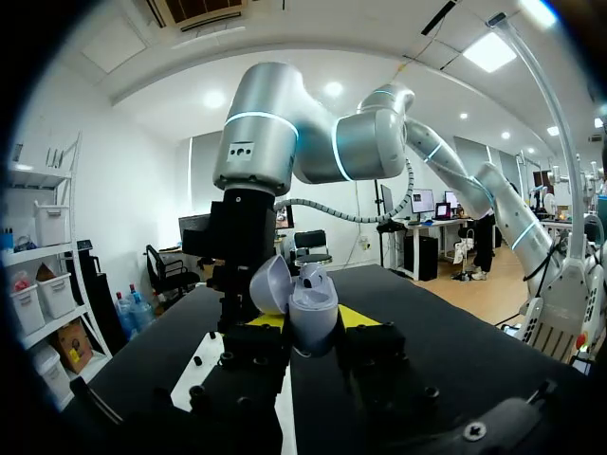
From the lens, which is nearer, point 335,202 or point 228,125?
point 228,125

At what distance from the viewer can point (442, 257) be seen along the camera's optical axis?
2901 millimetres

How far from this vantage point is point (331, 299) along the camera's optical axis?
0.331ft

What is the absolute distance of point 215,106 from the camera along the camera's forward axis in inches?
78.46

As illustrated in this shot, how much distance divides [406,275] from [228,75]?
3.261 meters

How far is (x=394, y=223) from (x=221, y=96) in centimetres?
262.1

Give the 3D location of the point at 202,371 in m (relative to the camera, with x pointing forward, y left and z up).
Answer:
(0.202, 0.158, -0.201)

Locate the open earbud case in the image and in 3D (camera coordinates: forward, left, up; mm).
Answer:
(307, 299), at (101, 3, -36)

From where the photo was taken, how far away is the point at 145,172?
189.9 cm

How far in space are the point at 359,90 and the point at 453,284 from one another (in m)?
2.626

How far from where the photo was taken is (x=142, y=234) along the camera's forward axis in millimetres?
1834

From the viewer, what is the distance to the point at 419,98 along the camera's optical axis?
6.681 feet

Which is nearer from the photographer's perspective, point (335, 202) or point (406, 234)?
point (406, 234)

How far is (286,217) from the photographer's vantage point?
2665mm

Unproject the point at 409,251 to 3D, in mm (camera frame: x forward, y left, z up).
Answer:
(2493, -1312, -277)

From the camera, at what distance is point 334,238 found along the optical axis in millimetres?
2990

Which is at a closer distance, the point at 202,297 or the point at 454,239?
the point at 202,297

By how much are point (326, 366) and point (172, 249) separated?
2737 mm
